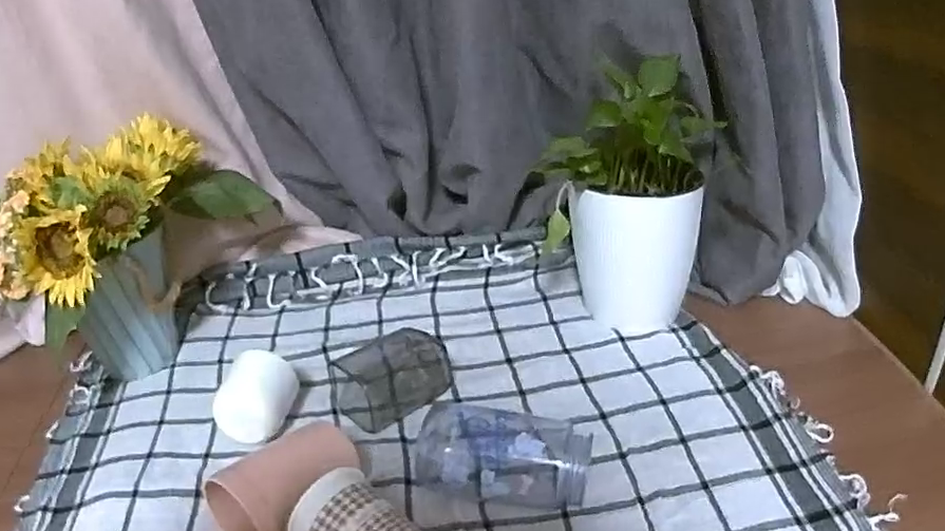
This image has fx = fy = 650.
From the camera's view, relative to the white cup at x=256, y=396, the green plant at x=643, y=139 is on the right.
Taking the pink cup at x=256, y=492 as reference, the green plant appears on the right side in the photo.
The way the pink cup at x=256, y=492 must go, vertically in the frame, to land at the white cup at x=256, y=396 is up.
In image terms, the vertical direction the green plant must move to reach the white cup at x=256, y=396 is down.
